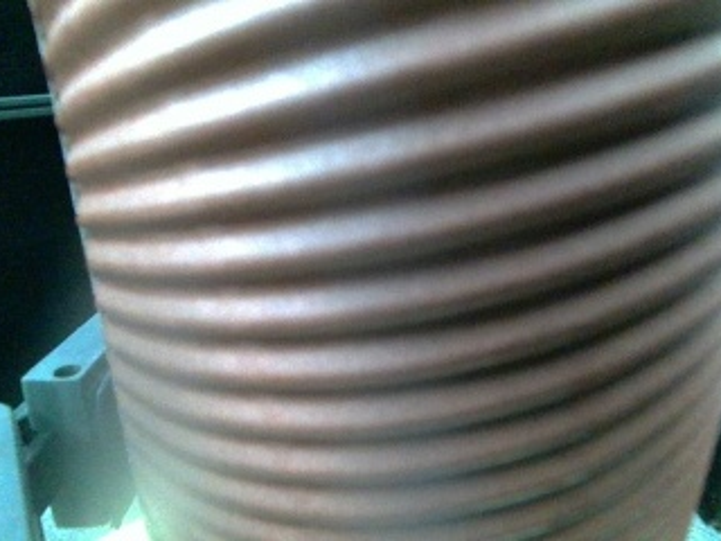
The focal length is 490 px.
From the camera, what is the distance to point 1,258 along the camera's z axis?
37.77 inches

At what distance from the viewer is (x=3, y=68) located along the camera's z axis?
90.0 cm

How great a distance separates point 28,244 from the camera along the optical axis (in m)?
0.983

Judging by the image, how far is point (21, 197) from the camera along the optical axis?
3.139ft

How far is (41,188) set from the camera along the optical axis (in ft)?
3.197

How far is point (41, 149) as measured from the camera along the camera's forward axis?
3.146 ft

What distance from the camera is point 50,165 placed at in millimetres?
974

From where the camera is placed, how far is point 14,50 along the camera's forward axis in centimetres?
90.2

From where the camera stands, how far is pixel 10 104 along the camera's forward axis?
2.996 ft

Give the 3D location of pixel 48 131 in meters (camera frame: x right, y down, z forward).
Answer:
(-0.630, -0.280, 0.959)
